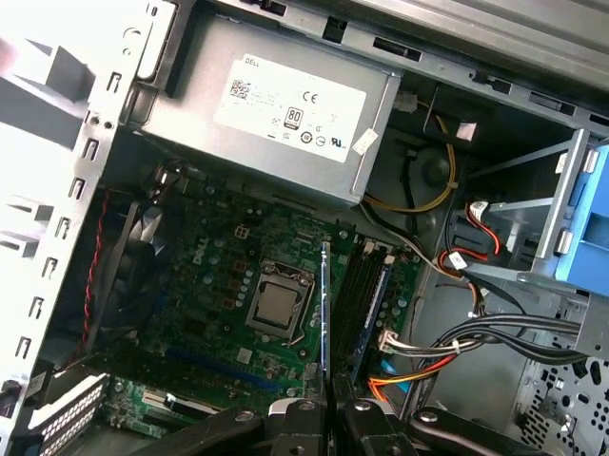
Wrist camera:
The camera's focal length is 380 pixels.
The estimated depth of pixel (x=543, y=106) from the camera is 207 millimeters.
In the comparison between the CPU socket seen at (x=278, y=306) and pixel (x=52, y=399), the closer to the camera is pixel (x=52, y=399).
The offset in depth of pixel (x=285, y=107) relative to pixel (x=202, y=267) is -139 millimeters.
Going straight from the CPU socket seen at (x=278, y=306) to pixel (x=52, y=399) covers 181 millimeters.
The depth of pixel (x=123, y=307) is 256 millimeters.
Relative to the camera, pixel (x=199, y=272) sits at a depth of 353 millimeters.
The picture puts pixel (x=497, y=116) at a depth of 234 millimeters.
